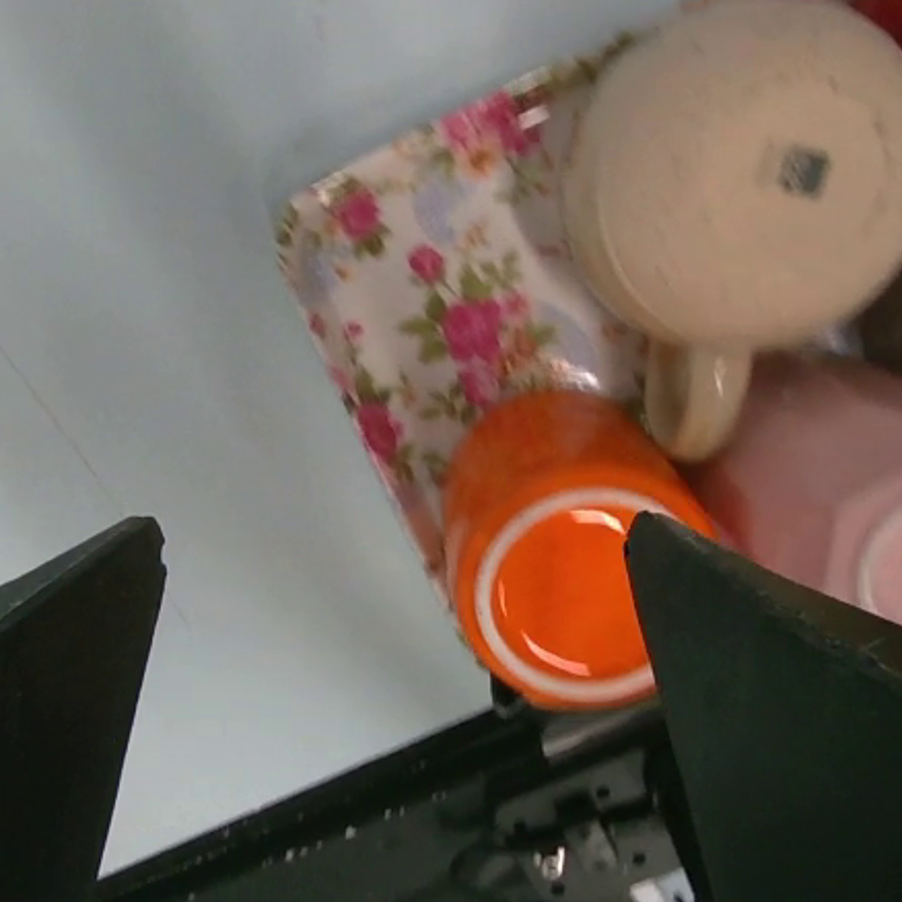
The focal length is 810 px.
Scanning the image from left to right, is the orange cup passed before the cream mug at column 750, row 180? Yes.
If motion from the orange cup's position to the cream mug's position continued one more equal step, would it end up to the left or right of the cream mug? Right.
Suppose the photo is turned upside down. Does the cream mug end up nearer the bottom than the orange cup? Yes.
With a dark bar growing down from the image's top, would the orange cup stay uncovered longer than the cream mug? Yes.
